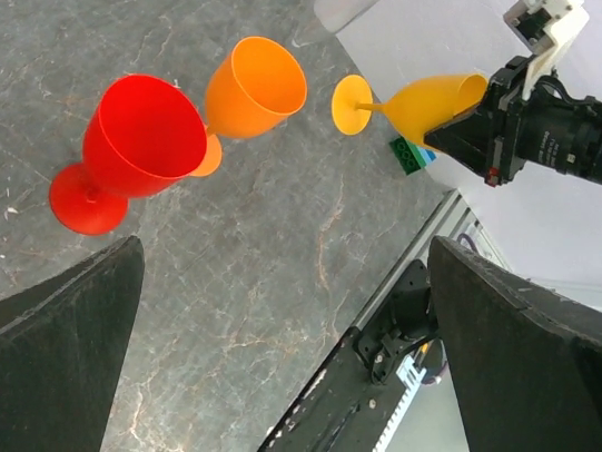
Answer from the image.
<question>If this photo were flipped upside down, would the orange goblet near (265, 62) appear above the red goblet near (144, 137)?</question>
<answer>no</answer>
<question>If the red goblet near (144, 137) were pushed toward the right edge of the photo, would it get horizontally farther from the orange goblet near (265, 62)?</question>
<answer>no</answer>
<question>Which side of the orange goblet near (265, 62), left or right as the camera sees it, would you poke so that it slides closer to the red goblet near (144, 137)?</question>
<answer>right</answer>
